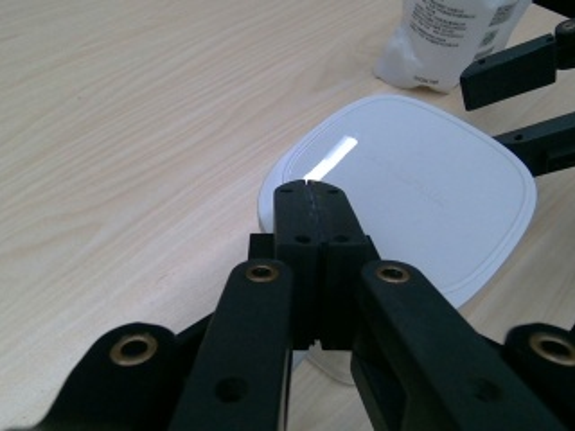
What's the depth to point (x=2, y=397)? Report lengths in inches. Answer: Maybe 7.4 in.
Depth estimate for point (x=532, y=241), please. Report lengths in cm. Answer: Approximately 25.8 cm.
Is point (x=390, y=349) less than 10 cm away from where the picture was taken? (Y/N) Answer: Y.
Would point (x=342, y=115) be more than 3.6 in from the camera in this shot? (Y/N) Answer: Y.
